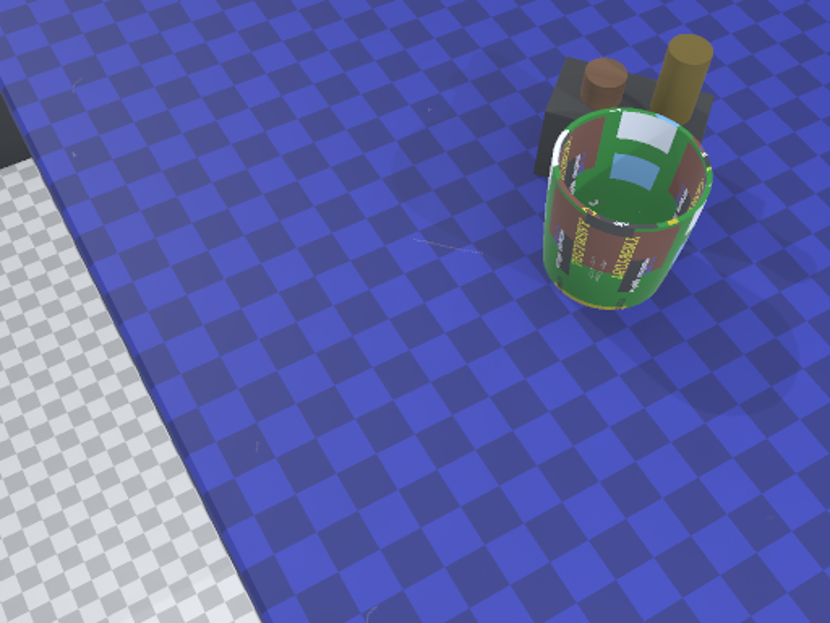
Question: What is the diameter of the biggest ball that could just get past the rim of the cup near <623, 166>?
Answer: 5.5 centimeters.

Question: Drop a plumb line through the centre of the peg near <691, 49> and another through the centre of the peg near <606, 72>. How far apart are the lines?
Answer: 2.9 centimeters.

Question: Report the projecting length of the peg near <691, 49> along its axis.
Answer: 3.3 centimeters.

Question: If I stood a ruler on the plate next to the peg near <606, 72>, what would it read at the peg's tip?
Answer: 1.3 centimeters.

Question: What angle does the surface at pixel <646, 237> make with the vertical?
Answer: 1°.

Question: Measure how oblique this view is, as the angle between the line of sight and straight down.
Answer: 34°.

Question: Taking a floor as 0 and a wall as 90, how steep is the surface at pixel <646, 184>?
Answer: 85°.

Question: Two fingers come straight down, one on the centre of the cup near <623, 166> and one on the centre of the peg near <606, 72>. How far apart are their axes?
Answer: 5.5 centimeters.

